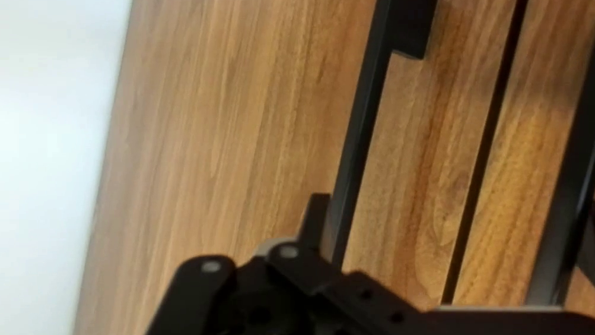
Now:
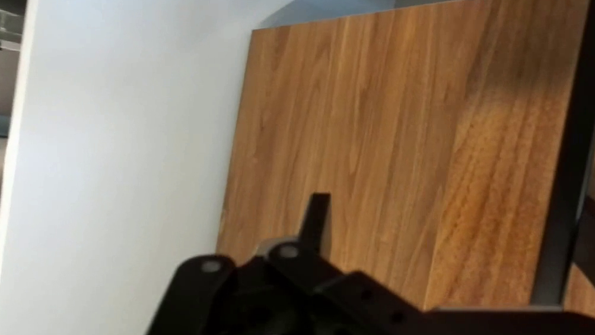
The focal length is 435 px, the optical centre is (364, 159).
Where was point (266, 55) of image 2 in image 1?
[146, 11]
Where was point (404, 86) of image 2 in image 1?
[275, 56]
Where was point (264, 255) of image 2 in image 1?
on the gripper
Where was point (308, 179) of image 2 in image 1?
[170, 178]
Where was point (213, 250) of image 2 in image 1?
[84, 254]
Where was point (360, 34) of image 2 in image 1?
out of view
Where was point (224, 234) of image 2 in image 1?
[95, 236]
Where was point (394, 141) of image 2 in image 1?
[258, 136]
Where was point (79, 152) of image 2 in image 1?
out of view
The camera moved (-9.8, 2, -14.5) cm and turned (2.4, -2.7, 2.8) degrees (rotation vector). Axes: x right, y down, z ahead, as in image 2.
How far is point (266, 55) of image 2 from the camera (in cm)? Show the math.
Same point in image 1: (146, 11)
Lens distortion: small
Corrected for the turn = (146, 11) rotated by (-2.4, 2.7, -2.8) degrees = (167, 44)
Disparity in x = 167 - 266 = -99 px
Pixels from centre = 167 - 364 = -197 px
Depth = (focal length * move right - pixels from centre * move ahead) / disparity = (435 * (-9.8) - (-197) * (-14.5)) / (-99) = (-4263 - 2856.5) / (-99) = -7119.5 / (-99) = 71.9 cm
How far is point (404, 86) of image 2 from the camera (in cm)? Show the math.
Same point in image 1: (275, 56)
Lens distortion: small
Corrected for the turn = (275, 56) rotated by (-2.4, 2.7, -2.8) degrees = (292, 80)
Disparity in x = 292 - 404 = -112 px
Pixels from centre = 292 - 364 = -72 px
Depth = (focal length * move right - pixels from centre * move ahead) / disparity = (435 * (-9.8) - (-72) * (-14.5)) / (-112) = (-4263 - 1044) / (-112) = -5307 / (-112) = 47.4 cm
